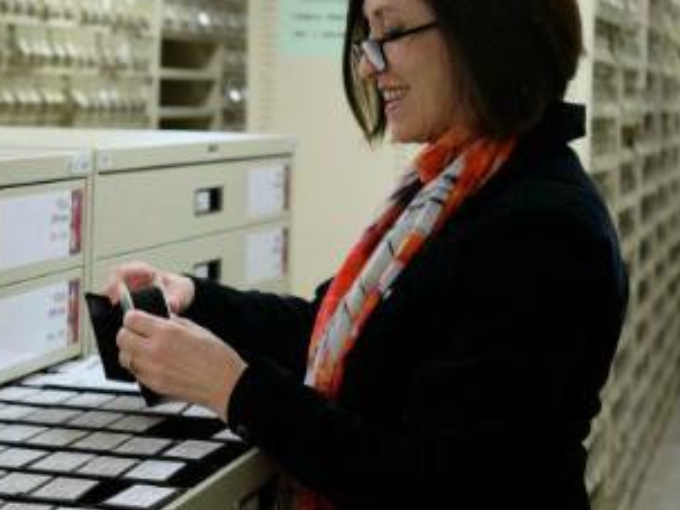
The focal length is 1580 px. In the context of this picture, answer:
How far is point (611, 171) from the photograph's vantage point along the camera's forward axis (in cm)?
589

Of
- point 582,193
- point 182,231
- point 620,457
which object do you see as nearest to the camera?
point 582,193

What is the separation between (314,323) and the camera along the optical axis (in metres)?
2.25

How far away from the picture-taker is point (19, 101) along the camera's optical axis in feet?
22.0

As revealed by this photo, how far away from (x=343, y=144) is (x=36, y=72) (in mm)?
2255

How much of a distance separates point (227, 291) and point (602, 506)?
13.5ft

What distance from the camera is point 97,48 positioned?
765 centimetres

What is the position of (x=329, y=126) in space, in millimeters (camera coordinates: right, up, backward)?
(-33, 423, -5190)

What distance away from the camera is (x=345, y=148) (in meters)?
5.16

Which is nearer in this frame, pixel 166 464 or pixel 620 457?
pixel 166 464

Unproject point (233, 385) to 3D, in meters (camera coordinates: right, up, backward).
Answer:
(-0.12, -0.15, -1.84)

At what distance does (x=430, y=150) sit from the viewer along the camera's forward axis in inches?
78.6

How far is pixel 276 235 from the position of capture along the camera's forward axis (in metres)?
3.89

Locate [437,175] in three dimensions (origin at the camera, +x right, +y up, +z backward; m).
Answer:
(0.12, 0.10, -1.97)

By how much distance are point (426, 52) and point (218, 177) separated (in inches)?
62.8

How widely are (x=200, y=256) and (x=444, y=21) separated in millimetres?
1598

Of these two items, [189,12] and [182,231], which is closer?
[182,231]

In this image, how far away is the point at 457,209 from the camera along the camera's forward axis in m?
1.90

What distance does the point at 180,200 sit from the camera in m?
3.26

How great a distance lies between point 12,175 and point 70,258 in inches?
12.1

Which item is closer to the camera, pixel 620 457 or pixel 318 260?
pixel 318 260

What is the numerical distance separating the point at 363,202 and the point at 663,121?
4.04 metres

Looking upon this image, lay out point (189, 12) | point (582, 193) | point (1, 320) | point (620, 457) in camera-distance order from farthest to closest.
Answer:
point (189, 12) → point (620, 457) → point (1, 320) → point (582, 193)
